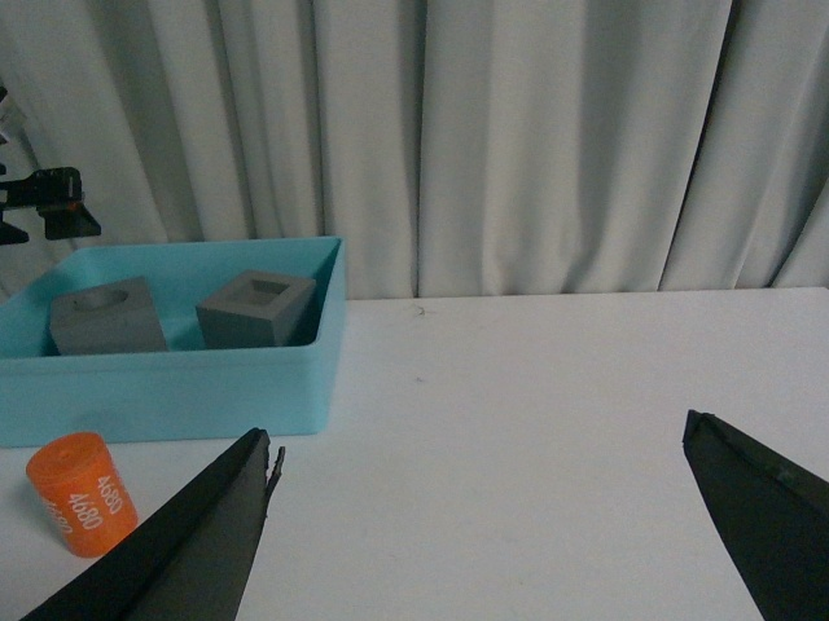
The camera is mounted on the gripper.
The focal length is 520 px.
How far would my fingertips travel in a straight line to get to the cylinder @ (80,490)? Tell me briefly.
The cylinder @ (80,490) is located 34.3 centimeters from the end effector's fingertips.
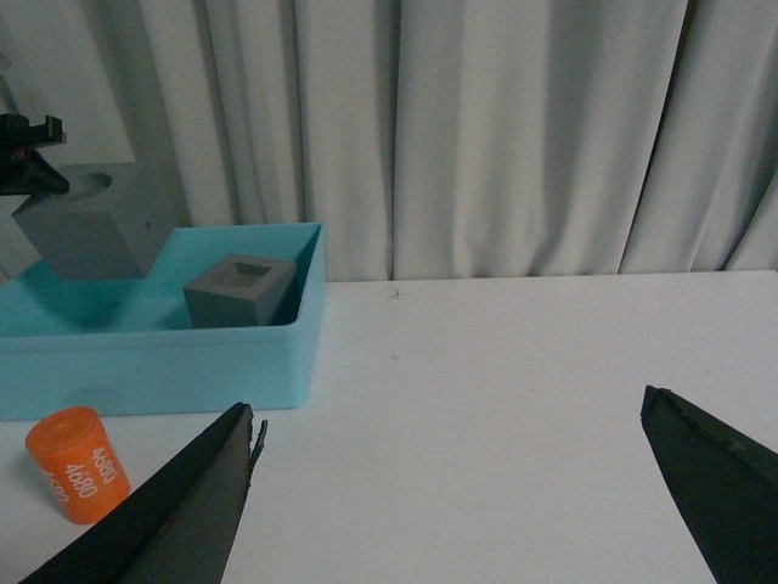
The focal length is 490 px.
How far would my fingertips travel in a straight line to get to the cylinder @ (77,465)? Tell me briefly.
The cylinder @ (77,465) is located 34.4 centimeters from the end effector's fingertips.
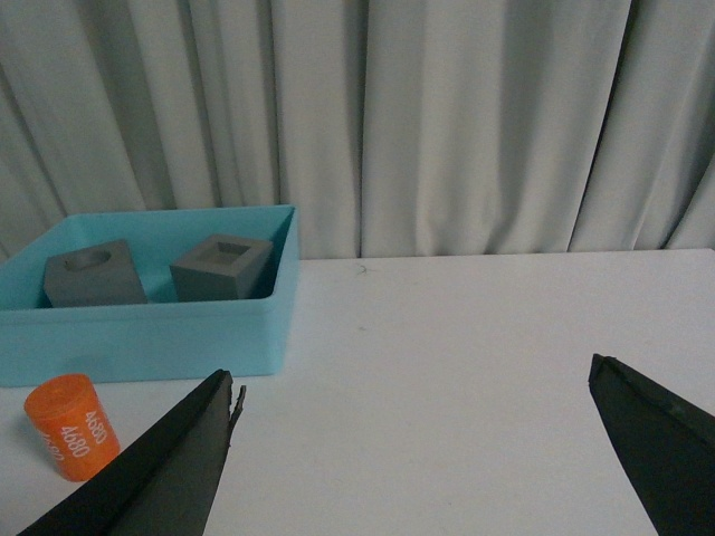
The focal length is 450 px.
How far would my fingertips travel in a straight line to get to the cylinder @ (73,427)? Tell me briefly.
The cylinder @ (73,427) is located 34.6 centimeters from the end effector's fingertips.
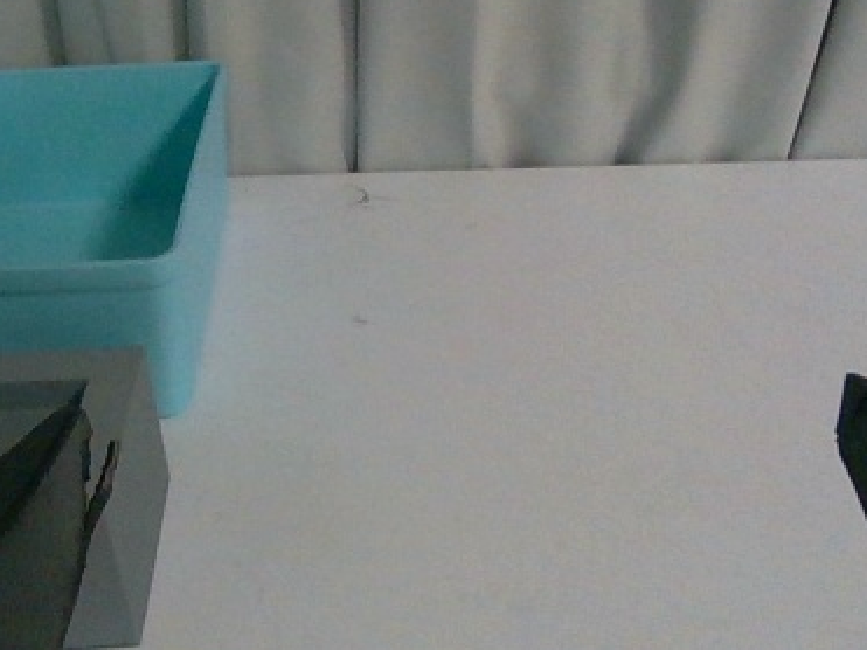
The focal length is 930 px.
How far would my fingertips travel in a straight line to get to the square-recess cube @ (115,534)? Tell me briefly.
The square-recess cube @ (115,534) is located 27.0 centimeters from the end effector's fingertips.
